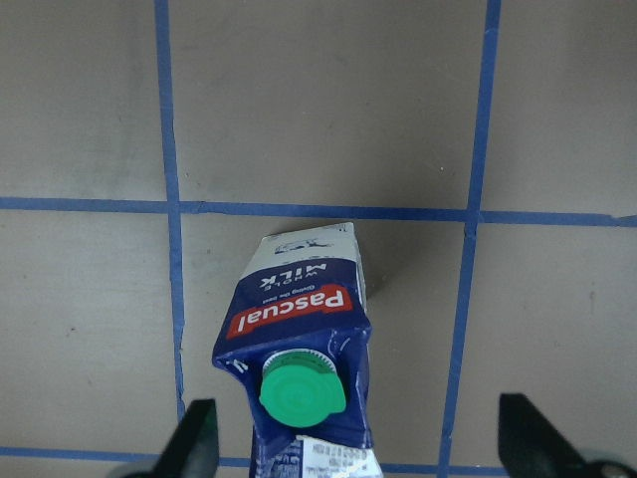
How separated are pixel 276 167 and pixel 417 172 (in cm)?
10.9

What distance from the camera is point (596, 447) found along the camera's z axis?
418 millimetres

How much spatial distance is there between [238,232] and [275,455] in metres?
0.20

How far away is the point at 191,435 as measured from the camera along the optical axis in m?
0.12

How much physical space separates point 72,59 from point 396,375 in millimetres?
361

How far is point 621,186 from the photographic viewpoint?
35.8 cm

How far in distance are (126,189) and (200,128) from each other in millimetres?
78

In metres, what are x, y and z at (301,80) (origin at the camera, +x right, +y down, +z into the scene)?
(-0.014, -0.117, 0.342)

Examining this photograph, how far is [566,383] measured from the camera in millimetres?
402

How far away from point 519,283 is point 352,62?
0.722 ft

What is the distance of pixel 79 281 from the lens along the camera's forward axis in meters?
0.39

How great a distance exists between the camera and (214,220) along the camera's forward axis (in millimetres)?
371

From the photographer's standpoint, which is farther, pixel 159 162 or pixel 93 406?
pixel 93 406

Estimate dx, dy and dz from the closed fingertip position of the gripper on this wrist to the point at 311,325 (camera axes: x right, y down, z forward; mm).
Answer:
(-16, -21, 38)

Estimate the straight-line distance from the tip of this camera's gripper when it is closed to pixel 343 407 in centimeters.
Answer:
3.1

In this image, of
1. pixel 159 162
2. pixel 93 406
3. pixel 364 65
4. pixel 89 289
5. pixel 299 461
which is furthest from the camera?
pixel 93 406

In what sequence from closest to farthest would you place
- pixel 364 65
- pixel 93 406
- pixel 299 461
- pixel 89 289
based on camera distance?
pixel 299 461, pixel 364 65, pixel 89 289, pixel 93 406

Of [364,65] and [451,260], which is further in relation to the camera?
[451,260]

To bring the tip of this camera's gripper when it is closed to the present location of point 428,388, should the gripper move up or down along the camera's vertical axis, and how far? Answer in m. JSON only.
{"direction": "down", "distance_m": 0.074}

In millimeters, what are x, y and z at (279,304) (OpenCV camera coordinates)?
(-19, 31, 217)

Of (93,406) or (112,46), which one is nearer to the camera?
(112,46)

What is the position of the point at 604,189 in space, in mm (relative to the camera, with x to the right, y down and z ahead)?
(220, -38, 358)

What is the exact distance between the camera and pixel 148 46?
338mm

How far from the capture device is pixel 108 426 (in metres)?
0.42

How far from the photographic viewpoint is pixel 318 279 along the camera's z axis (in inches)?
8.93

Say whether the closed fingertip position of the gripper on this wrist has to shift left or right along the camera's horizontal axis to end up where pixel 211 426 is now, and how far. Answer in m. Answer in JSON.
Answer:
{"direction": "left", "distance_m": 0.044}

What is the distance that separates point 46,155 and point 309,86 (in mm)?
212
